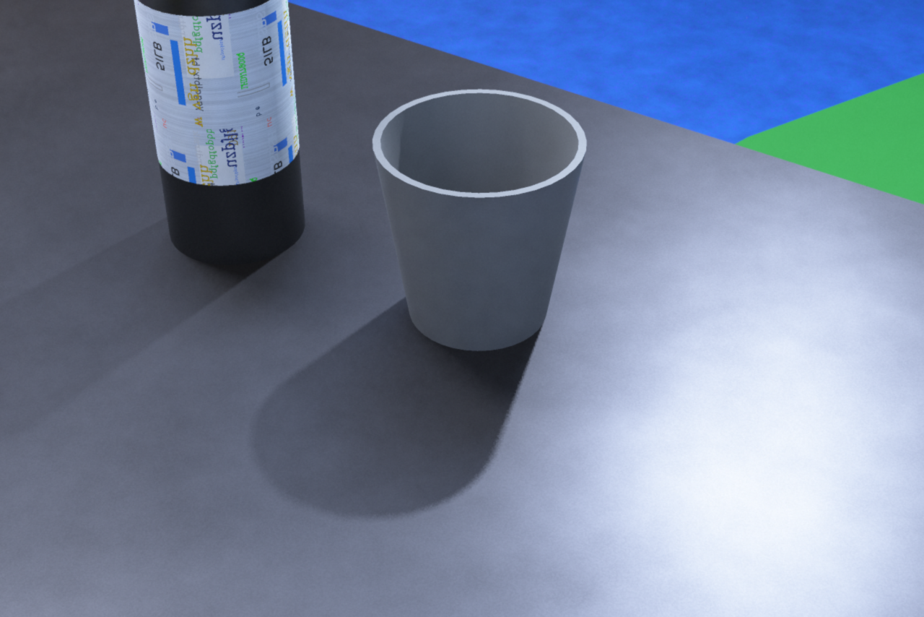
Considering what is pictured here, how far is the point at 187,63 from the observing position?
543 mm

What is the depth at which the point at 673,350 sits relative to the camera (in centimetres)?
55.2

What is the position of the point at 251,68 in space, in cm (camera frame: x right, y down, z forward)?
(-8.3, -9.4, 54.9)

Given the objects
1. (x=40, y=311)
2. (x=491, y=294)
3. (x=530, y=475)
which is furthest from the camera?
(x=40, y=311)

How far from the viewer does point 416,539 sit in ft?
1.54

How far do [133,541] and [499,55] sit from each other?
1975 mm

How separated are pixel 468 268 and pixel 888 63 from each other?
2.00 meters

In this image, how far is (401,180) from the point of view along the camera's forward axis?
0.51m

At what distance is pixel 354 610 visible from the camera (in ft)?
1.46

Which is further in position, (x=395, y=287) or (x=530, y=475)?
(x=395, y=287)

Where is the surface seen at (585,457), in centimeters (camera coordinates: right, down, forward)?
(4.5, 5.4, 50.3)

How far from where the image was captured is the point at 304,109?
709 mm

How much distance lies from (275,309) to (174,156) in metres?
0.07

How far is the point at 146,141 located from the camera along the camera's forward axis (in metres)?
0.68

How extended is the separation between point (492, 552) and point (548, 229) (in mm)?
125

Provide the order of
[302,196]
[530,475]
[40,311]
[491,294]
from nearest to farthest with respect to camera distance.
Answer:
[530,475] → [491,294] → [40,311] → [302,196]

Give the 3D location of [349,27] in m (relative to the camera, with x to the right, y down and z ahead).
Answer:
(-0.063, -0.158, 0.785)

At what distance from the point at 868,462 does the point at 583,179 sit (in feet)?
0.69

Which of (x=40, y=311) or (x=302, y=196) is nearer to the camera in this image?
(x=40, y=311)

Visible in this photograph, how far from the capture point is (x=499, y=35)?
2435mm

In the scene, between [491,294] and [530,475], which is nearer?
[530,475]

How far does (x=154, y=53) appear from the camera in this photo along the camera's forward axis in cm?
54.8

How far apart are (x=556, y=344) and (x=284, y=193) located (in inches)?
5.30
